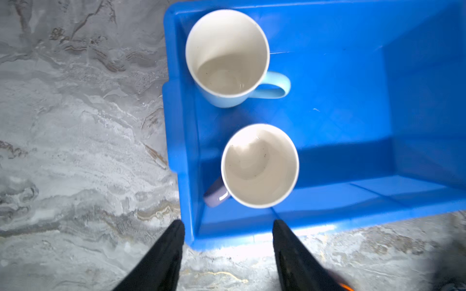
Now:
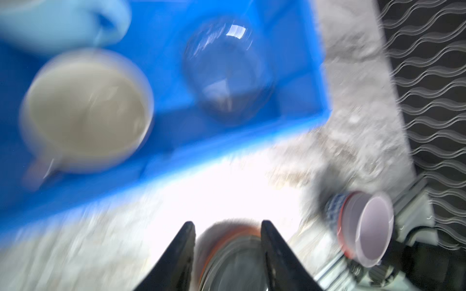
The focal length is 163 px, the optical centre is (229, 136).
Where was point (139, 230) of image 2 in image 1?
[246, 248]
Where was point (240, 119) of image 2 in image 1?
[350, 169]
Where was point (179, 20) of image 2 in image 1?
[306, 71]
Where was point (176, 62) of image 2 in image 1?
[298, 109]
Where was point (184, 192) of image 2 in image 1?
hidden
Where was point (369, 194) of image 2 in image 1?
out of view
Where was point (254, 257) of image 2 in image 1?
out of view
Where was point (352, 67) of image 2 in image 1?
out of view
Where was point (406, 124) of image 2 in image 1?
out of view
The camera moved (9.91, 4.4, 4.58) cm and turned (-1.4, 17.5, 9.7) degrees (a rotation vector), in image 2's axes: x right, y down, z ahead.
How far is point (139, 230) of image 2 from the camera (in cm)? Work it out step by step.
Match in image 1: (246, 248)
Lens distortion: small, but non-square pixels can throw off triangulation
Estimated depth ≈ 22.7 cm
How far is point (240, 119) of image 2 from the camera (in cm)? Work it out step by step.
Match in image 1: (350, 169)
Lens distortion: small
Without the rotation = (350, 169) rotated by (1.4, -17.5, -9.7) degrees = (288, 146)
Disparity in x = 288 - 240 = 48 px
Pixels from centre = 288 - 229 = 59 px
Depth = (focal length * move right - pixels from centre * move ahead) / disparity = (163 * 9.91 - 59 * 4.58) / 48 = (1615.33 - 270.22) / 48 = 1345.11 / 48 = 28.0 cm
